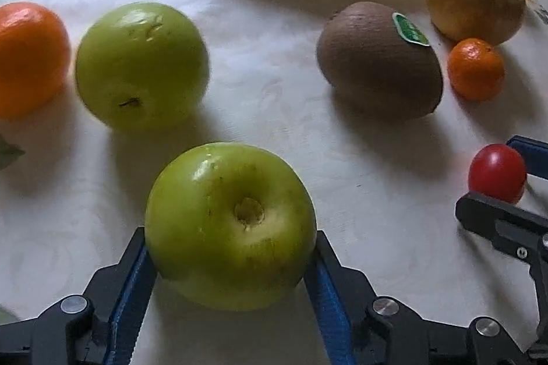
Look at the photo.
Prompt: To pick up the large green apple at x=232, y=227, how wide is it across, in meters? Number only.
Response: 0.047

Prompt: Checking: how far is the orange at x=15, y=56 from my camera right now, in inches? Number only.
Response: 5.0

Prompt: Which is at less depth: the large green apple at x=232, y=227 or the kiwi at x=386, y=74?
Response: large green apple

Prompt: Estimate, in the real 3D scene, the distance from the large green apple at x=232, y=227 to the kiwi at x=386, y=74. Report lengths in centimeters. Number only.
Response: 9.5

